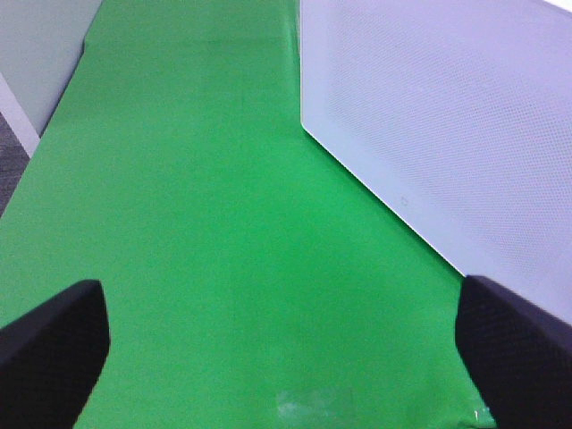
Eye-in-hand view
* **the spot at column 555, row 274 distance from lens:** 30.0cm
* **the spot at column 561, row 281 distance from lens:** 29.8cm
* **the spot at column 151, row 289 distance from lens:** 42.0cm
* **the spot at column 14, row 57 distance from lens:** 58.5cm
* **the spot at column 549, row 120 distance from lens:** 25.8cm
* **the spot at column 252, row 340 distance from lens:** 37.8cm
